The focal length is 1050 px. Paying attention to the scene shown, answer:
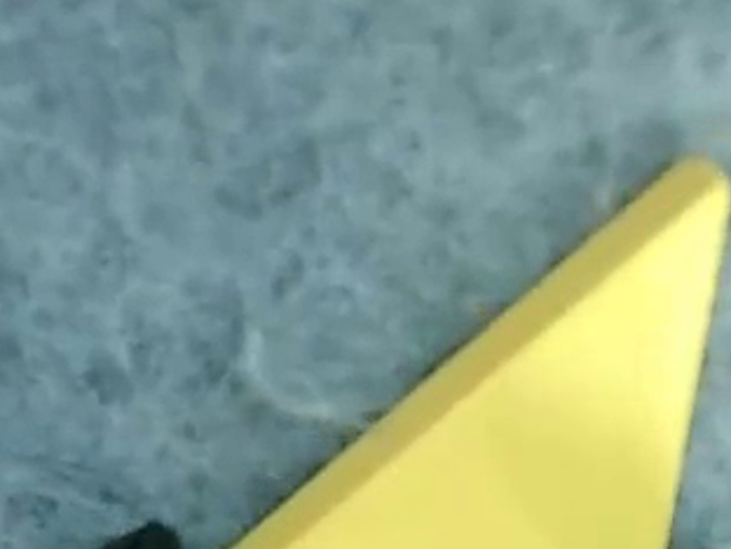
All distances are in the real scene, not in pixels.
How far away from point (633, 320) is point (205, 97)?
4.2cm

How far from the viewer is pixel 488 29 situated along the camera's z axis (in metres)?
0.093

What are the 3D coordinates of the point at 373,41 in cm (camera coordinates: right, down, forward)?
(0.1, -2.0, 9.2)

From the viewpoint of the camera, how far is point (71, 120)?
0.304ft

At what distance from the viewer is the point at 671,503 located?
10.4 cm

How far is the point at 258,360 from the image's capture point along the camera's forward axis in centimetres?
10.3

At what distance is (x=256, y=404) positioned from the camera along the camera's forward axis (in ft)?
0.345

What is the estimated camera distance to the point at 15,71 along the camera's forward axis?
0.091 meters

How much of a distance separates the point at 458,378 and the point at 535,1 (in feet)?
0.109

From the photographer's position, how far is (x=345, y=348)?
0.339ft

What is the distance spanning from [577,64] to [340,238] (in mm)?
25

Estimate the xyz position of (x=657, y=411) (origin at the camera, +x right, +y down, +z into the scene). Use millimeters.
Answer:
(26, 13, 99)

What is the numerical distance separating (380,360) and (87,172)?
1.31 inches

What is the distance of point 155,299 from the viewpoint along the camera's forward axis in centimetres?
10.0

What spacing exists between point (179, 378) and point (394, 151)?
0.031m

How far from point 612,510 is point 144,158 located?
0.055m

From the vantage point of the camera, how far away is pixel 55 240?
0.097m

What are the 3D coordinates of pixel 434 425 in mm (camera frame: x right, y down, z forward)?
(6, 14, 97)
